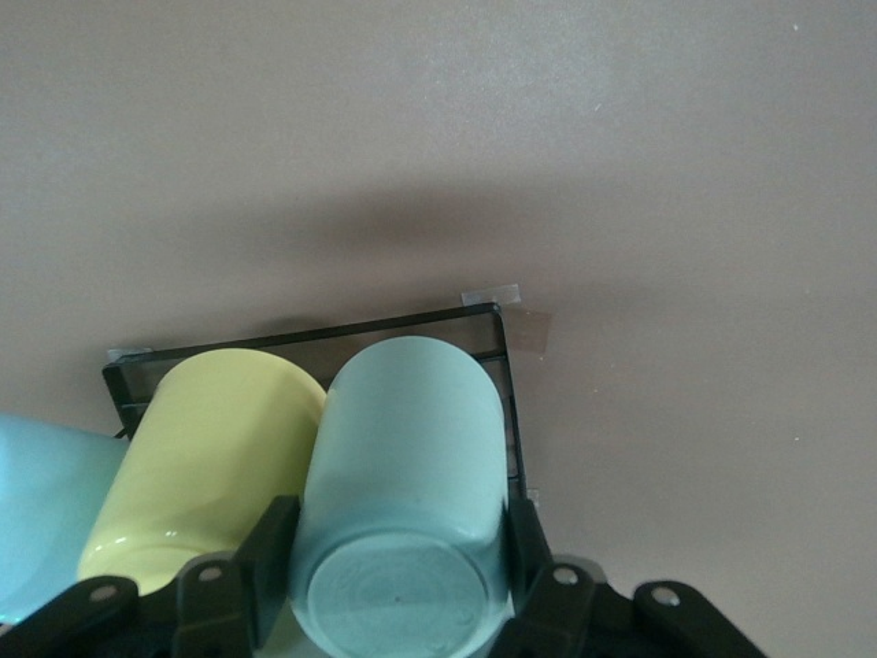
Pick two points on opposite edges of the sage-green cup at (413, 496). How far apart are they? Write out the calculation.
Actual size ≈ 5.5 cm
Opposite edges: (303, 496), (507, 496)
Apparent size = 507 − 303 = 204 px
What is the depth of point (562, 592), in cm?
10.7
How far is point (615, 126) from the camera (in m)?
0.252
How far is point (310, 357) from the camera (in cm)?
29.9
